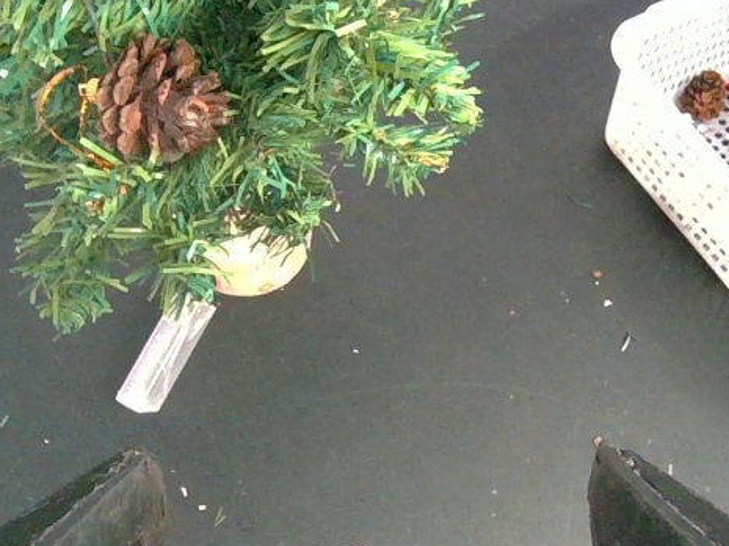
Between the tree seen at <234, 30> and the basket seen at <728, 211>, how far is it?
Options: 139 in | 15 in | 31 in | 66 in
Answer: 15 in
Please verify whether the lens is less than 9 in from the basket seen at <728, 211>.
Options: Yes | No
Answer: No
Which object lies further away from the lens, the pine cone seen at <155, 96> or the tree seen at <234, 30>?
Options: the pine cone | the tree
Answer: the tree
need distance the spot at pixel <709, 214> to the pine cone seen at <155, 96>
Options: 23 in | 12 in | 16 in
Answer: 16 in
Determine the distance from the spot at pixel <41, 371> to the spot at pixel <223, 466>.
Options: 2 in | 5 in | 3 in | 1 in
Answer: 5 in
Tell me the distance from the viewpoint to the spot at pixel <223, 466>.
Options: 29 in | 8 in | 15 in
Answer: 15 in
How far into the scene is the spot at pixel <41, 371>, counting from the camera?
Options: 16 in | 9 in
Answer: 16 in
